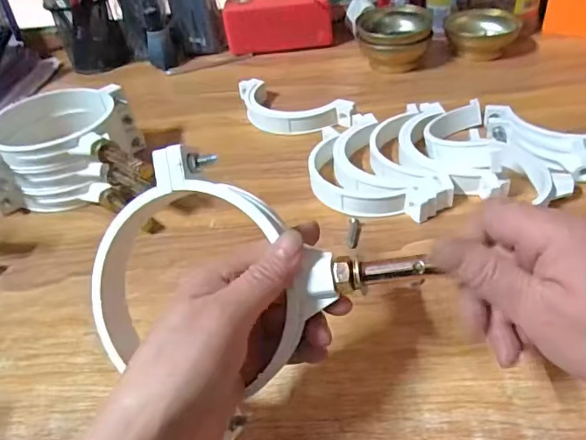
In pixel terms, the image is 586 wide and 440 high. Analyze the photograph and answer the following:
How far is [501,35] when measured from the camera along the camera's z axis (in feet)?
2.102

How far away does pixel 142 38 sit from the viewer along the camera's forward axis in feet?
2.372

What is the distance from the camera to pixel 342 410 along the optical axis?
0.284 meters

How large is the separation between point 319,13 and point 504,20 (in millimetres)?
251

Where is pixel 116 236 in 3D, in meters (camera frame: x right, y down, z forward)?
(-0.095, 0.009, 0.271)

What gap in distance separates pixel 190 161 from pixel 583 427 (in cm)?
25.3

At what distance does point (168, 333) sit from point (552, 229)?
0.163 meters

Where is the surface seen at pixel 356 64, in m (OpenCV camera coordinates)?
(0.088, -0.211, 0.667)

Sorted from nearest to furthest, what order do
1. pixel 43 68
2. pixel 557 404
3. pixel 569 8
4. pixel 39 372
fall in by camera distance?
pixel 557 404 → pixel 39 372 → pixel 569 8 → pixel 43 68

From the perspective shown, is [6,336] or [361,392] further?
[6,336]

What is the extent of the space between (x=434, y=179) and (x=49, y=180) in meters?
0.343

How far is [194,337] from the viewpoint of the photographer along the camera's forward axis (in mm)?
201

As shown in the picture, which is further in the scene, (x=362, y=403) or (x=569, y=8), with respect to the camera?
(x=569, y=8)

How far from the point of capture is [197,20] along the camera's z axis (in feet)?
2.374

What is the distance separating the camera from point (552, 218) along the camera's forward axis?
201 mm

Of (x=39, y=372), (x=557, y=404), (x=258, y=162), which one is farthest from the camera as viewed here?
(x=258, y=162)

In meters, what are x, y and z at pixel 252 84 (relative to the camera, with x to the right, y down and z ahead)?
(-0.048, -0.162, 0.594)

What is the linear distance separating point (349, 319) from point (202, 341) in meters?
0.153

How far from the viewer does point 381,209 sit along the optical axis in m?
0.409

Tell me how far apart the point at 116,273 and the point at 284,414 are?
12.5 centimetres

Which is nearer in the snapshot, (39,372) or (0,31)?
(39,372)

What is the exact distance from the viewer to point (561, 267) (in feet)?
0.632

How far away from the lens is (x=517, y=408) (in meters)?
0.272
